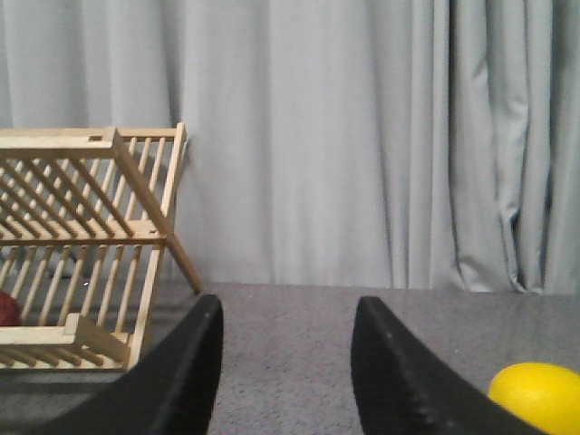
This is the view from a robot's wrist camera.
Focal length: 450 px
### End effector frame, image vertical: up or down toward the lemon at (536,398)? Answer in a sentence.
In the wrist camera image, pointing straight at the lemon at (536,398) requires the gripper to move down.

### In order to align with the lemon at (536,398), should the arm translate left or right? Answer in a sentence.
From the hand's current position, the lemon at (536,398) is to the right.

### How far ahead of the fingertips is the lemon at (536,398), measured along the gripper's pointing direction (cm)? Answer in a sentence.
Along the tool axis, the lemon at (536,398) sits beyond the tool tip by 16.6 cm.

